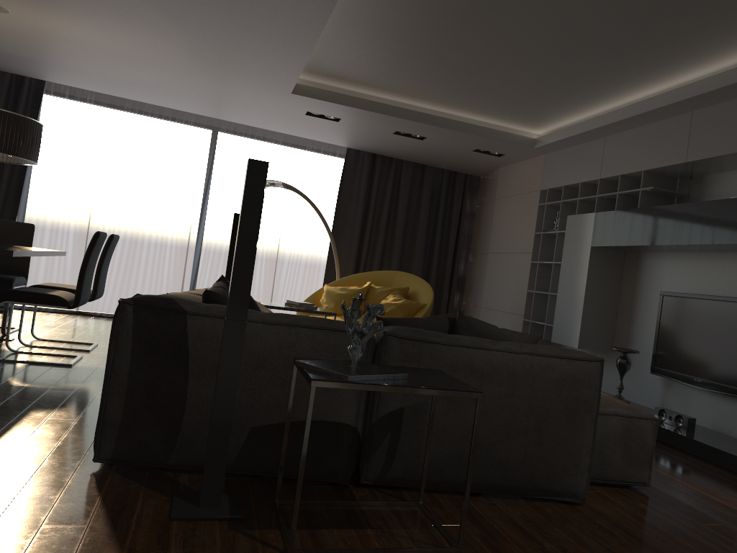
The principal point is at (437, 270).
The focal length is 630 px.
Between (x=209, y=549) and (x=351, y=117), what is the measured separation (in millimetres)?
5166

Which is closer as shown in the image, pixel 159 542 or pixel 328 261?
pixel 159 542

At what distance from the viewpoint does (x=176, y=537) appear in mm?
2022

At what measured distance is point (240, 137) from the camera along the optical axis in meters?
8.01

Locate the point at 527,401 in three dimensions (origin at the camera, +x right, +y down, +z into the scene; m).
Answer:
(0.40, 0.58, 2.80)

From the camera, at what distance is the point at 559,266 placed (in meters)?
6.54

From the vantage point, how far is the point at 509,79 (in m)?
5.29

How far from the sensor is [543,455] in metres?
2.81

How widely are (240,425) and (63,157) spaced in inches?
242

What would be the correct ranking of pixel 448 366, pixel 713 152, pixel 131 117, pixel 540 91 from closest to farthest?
1. pixel 448 366
2. pixel 713 152
3. pixel 540 91
4. pixel 131 117

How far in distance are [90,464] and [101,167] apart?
5.79 metres

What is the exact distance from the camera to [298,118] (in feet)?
22.6

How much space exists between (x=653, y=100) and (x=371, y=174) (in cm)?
436

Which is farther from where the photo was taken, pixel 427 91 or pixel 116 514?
pixel 427 91

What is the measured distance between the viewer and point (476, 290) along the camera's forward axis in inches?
332

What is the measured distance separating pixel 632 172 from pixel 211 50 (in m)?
3.61

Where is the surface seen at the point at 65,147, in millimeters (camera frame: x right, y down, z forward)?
(-4264, -1400, 7255)

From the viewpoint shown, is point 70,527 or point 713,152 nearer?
point 70,527

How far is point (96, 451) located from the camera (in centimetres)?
253

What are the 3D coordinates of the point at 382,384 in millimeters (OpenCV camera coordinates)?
(-184, 377, 2085)

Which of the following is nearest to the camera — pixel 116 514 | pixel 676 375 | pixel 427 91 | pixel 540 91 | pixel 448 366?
pixel 116 514

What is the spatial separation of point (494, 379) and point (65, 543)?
1.66 m

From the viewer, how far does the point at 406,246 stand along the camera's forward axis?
879cm
